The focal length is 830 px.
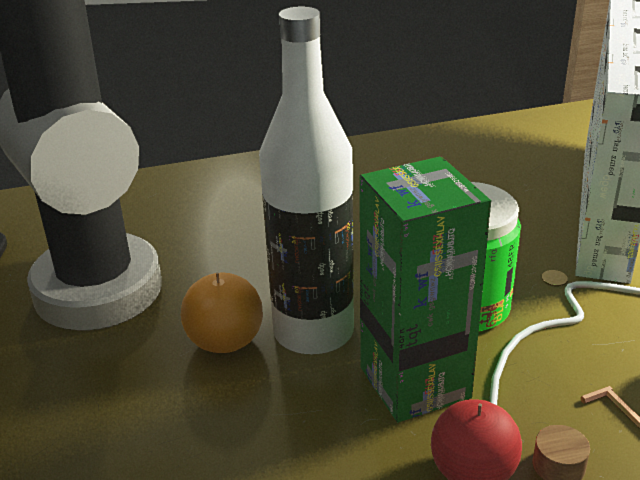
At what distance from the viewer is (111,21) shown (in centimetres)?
366.6

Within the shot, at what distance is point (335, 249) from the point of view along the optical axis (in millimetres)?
698

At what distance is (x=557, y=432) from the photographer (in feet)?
2.085

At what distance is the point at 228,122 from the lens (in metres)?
2.783

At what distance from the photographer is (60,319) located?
784 millimetres

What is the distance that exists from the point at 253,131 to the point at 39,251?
1.854 metres

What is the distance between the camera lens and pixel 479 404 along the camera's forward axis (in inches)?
23.49

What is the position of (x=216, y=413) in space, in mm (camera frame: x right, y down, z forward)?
(-86, 145, 696)

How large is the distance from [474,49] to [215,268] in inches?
102.82

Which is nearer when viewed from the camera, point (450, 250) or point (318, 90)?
point (450, 250)

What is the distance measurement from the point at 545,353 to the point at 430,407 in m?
0.130

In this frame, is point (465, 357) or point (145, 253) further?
point (145, 253)

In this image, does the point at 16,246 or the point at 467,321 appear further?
the point at 16,246

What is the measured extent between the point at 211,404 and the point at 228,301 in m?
0.088

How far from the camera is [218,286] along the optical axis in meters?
0.730

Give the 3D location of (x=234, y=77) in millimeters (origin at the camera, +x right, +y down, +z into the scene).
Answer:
(-318, -604, 3100)

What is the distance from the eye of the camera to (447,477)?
60.9 centimetres
